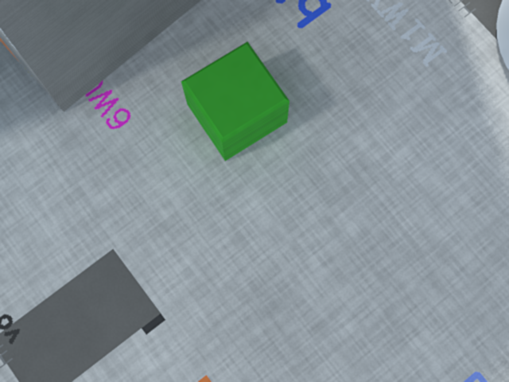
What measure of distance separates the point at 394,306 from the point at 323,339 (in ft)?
0.108

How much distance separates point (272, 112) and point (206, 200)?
0.163 feet

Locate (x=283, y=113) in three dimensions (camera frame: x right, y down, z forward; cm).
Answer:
(1.2, -3.3, 30.5)

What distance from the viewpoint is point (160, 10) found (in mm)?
316

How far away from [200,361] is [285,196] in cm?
7.9

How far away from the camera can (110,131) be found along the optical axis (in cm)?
32.2

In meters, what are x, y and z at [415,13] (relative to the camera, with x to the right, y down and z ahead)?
(0.075, -0.083, 0.335)

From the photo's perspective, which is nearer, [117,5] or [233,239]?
[117,5]

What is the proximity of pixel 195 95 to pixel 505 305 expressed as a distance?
0.515 ft

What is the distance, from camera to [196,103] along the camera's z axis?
29.5 cm

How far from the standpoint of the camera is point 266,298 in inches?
11.96

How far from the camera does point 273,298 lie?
0.304 metres

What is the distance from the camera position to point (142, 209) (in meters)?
0.313

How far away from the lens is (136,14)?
0.304 metres

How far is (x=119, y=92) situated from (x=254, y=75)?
6.9 centimetres

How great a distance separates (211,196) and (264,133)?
1.42 inches

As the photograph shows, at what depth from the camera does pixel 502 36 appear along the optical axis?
0.322 meters

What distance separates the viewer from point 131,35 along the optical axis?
1.032ft

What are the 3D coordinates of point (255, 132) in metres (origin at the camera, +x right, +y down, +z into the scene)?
(0.001, -0.025, 0.306)
